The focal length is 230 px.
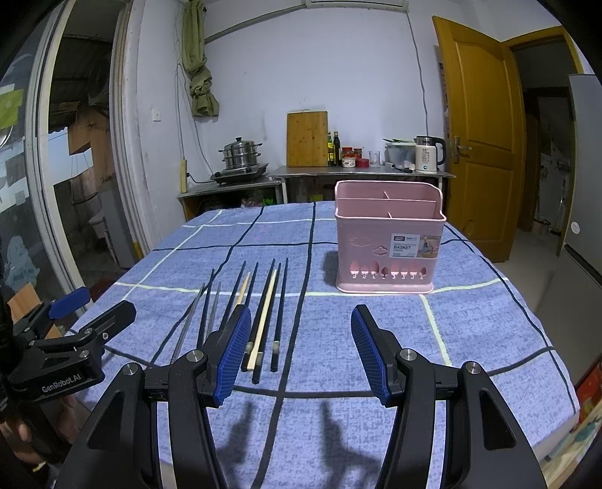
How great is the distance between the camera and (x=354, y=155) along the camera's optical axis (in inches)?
61.22

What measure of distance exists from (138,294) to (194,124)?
1689 mm

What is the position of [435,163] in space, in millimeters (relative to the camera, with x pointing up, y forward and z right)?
(549, 1168, 839)

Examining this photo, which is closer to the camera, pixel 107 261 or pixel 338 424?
pixel 338 424

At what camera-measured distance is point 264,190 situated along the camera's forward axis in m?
1.434

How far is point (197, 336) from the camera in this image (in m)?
0.258

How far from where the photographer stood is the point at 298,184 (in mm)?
1612

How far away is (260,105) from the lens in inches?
60.34

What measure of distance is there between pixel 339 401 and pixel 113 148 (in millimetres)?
1659

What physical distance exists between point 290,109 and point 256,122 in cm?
29.2

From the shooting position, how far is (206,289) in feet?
1.154

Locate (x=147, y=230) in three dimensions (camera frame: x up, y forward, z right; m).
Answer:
(0.140, 1.219, -0.943)

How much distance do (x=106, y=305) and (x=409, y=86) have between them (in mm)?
2091

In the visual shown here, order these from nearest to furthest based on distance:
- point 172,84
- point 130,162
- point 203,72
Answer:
point 130,162 → point 172,84 → point 203,72

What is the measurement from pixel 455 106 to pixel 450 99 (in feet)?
0.188

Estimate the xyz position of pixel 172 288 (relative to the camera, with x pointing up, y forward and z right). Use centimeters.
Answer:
(-6.2, 35.7, -22.0)

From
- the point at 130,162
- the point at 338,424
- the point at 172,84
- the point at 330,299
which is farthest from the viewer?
the point at 172,84

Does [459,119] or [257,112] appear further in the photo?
[257,112]

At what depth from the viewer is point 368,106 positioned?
1.440m

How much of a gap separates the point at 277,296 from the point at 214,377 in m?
0.258

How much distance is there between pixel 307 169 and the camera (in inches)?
58.21

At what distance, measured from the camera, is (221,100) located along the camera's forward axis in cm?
152.2
